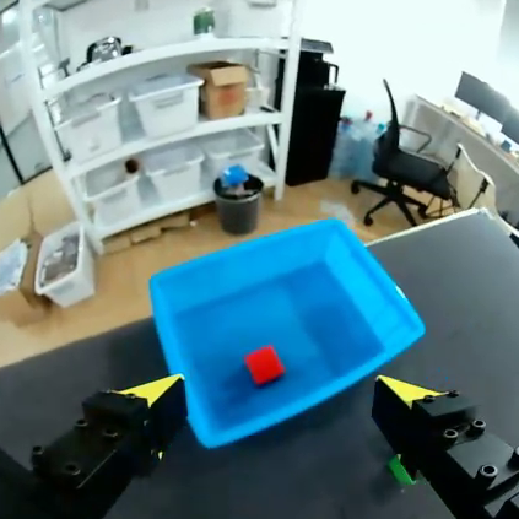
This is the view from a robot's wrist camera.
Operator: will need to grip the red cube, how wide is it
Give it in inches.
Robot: 1.2 in
